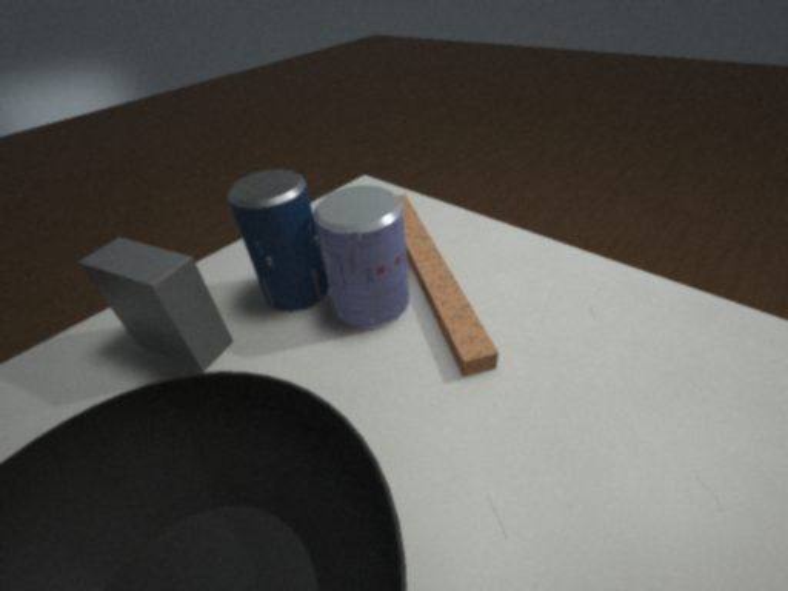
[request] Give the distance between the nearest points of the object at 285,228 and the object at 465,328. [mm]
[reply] ~90mm
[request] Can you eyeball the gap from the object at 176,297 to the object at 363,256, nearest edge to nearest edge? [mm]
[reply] ~97mm
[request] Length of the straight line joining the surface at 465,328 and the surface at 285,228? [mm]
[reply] ~173mm
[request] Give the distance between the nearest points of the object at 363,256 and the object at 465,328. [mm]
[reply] ~15mm
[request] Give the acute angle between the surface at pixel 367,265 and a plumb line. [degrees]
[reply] ~0 deg
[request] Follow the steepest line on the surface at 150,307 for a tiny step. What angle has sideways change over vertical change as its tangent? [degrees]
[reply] ~0 deg
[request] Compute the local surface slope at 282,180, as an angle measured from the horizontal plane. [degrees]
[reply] ~0 deg
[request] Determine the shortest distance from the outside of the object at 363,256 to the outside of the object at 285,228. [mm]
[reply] ~12mm
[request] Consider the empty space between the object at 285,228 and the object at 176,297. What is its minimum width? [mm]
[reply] ~49mm
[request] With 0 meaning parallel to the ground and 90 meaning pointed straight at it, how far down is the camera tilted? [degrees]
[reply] ~41 deg
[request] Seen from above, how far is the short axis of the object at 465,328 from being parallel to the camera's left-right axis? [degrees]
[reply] ~10 deg
